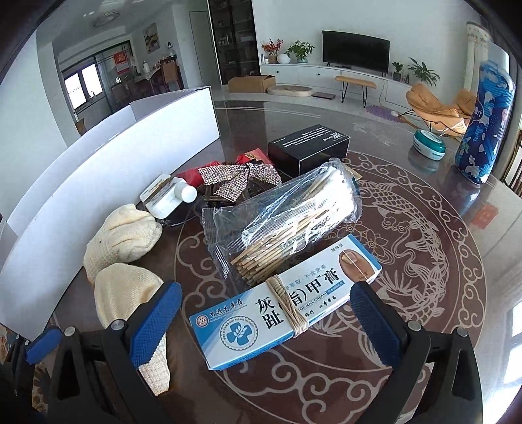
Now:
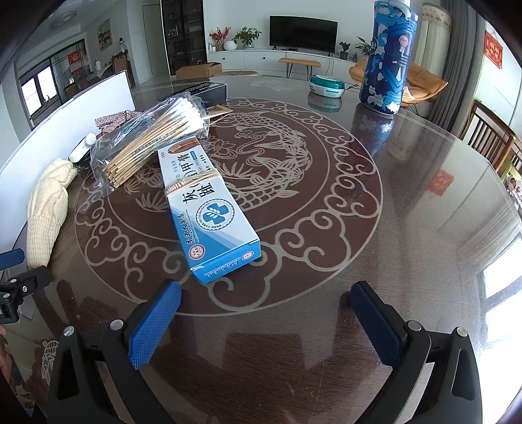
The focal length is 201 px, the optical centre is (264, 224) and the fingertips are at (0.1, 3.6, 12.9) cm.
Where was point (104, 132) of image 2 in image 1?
[221, 198]
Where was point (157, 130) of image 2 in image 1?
[311, 216]
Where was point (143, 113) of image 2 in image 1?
[284, 182]
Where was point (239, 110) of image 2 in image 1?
[367, 176]
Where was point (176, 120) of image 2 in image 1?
[330, 203]
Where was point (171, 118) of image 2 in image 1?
[325, 199]
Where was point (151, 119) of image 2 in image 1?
[299, 195]
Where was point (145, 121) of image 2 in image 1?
[291, 198]
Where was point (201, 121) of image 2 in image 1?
[352, 201]
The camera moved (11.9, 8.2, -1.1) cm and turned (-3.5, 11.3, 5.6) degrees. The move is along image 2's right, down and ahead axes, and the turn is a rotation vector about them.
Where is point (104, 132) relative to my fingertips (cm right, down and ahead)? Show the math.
Match in image 1: (221, 198)
Lens distortion: too large to triangulate
Depth ≈ 16.1 cm
Right of the camera ≈ -18.8 cm
Down from the camera ≈ -10.7 cm
From the fingertips = (right, down, depth) - fingertips = (-18.8, -10.7, 16.1) - (0.1, 3.6, 12.9) = (-18.9, -14.3, 3.2) cm
If I closed now, would that point be between the fingertips? no
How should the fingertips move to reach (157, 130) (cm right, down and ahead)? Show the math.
Match in image 1: (311, 216)
Lens distortion: too large to triangulate
Depth ≈ 17.5 cm
Right of the camera ≈ -11.4 cm
Down from the camera ≈ -10.0 cm
From the fingertips = (right, down, depth) - fingertips = (-11.4, -10.0, 17.5) - (0.1, 3.6, 12.9) = (-11.5, -13.6, 4.6) cm
If I closed now, would that point be between the fingertips? no
